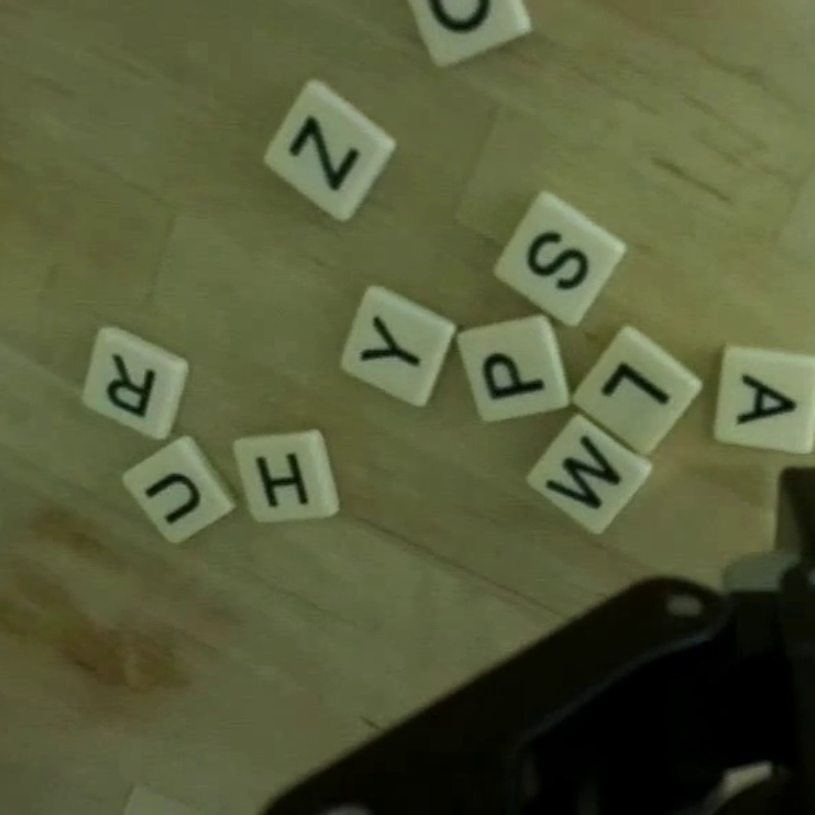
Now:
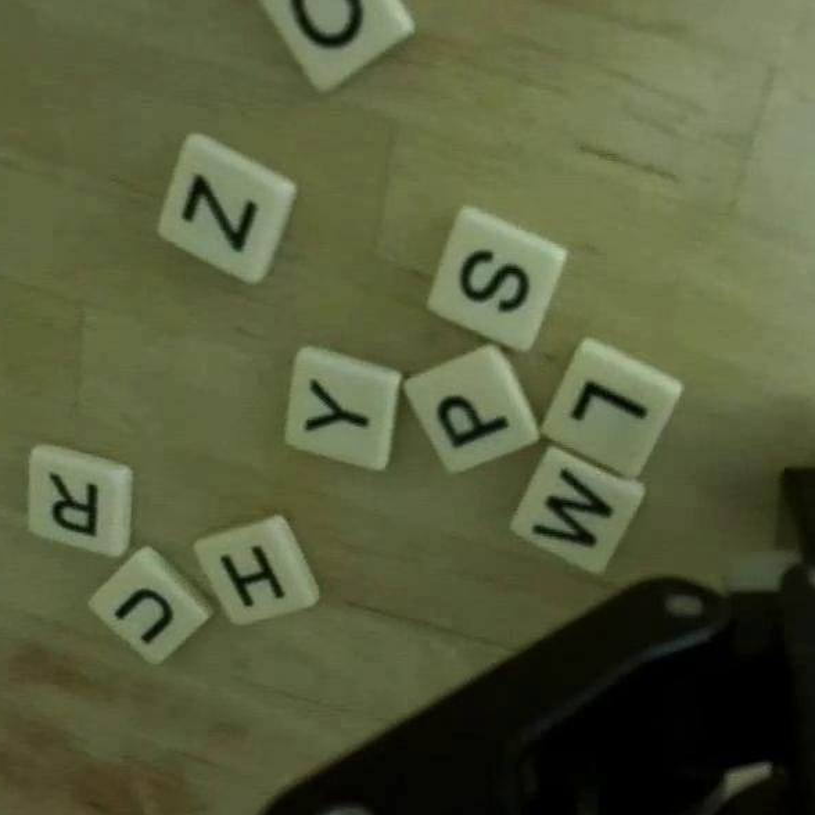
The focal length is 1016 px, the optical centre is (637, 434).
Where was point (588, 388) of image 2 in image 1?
[621, 369]
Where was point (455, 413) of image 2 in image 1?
[498, 369]
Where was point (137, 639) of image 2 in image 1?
[161, 518]
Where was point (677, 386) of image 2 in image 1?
[697, 381]
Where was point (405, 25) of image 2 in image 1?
[523, 25]
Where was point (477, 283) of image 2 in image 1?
[542, 259]
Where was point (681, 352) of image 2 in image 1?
[706, 353]
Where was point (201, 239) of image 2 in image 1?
[302, 173]
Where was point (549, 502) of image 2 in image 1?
[566, 462]
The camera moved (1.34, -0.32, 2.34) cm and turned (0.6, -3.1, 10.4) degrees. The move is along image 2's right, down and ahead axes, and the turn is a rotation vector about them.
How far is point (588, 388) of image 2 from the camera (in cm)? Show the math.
Match in image 1: (621, 369)
Lens distortion: small
With the camera's turn undone = (621, 369) rotated by (-0.6, 3.1, -10.4) degrees = (665, 379)
Disparity in x = 665 - 588 = 77 px
Pixels from centre = 665 - 637 = 28 px
Depth = (focal length * move right - pixels from centre * move ahead) / disparity = (1016 * 1.34 - 28 * 2.34) / 77 = (1361.44 - 65.52) / 77 = 1295.92 / 77 = 16.8 cm
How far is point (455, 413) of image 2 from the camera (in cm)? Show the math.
Match in image 1: (498, 369)
Lens distortion: small
With the camera's turn undone = (498, 369) rotated by (-0.6, 3.1, -10.4) degrees = (545, 401)
Disparity in x = 545 - 455 = 90 px
Pixels from centre = 545 - 637 = -92 px
Depth = (focal length * move right - pixels from centre * move ahead) / disparity = (1016 * 1.34 - (-92) * 2.34) / 90 = (1361.44 - (-215.28)) / 90 = 1576.72 / 90 = 17.5 cm
